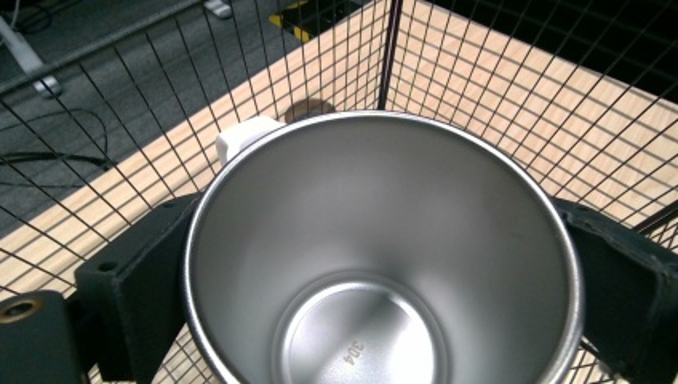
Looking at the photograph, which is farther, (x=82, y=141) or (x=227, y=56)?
(x=227, y=56)

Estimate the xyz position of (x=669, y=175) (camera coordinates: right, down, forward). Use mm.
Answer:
(351, -18, 367)

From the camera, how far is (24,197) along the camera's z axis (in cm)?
99.6

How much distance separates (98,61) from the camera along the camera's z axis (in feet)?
4.37

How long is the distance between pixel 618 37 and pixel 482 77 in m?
0.56

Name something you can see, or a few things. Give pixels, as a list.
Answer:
- white handle [243, 135]
- steel cup [384, 256]

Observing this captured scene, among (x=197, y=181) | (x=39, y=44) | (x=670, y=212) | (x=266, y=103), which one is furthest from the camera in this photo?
(x=39, y=44)

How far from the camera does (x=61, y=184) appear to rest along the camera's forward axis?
102.0cm

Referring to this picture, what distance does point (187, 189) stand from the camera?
0.28 m

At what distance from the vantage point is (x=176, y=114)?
3.882 feet

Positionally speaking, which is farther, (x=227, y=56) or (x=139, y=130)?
(x=227, y=56)

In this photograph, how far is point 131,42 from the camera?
4.619 feet

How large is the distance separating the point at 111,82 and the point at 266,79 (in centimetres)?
122.2

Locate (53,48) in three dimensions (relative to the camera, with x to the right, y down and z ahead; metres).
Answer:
(-1.115, -0.561, 1.345)

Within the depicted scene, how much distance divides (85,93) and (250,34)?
0.67m

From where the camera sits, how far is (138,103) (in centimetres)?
121.9

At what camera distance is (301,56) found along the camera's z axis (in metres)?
0.39

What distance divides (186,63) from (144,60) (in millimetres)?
170
